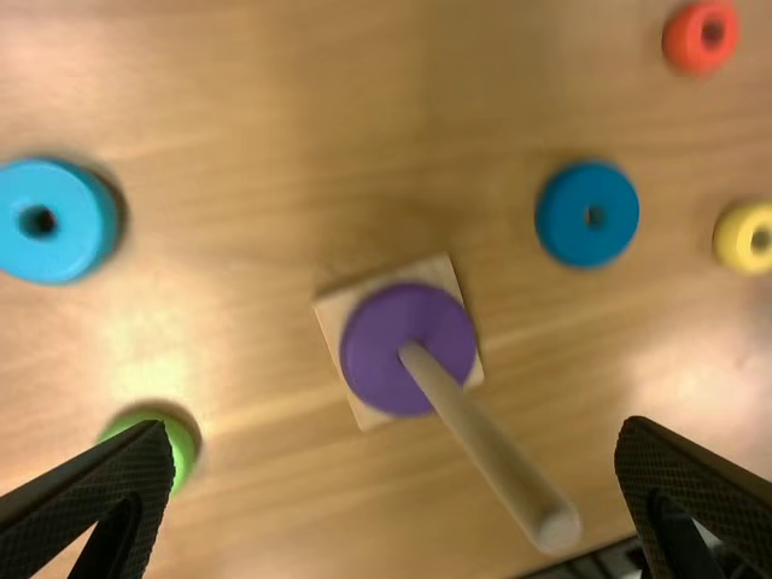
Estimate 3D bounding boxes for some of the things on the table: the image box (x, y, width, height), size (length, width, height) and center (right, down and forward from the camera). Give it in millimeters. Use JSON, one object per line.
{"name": "blue ring", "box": [536, 162, 103, 107], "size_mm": [64, 63, 21], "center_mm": [124, -47, 297]}

